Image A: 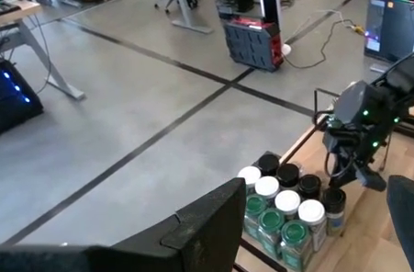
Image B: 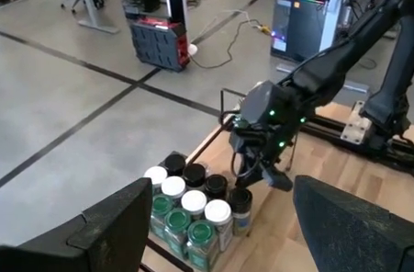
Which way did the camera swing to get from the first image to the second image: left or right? Right.
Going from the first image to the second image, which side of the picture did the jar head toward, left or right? Left.
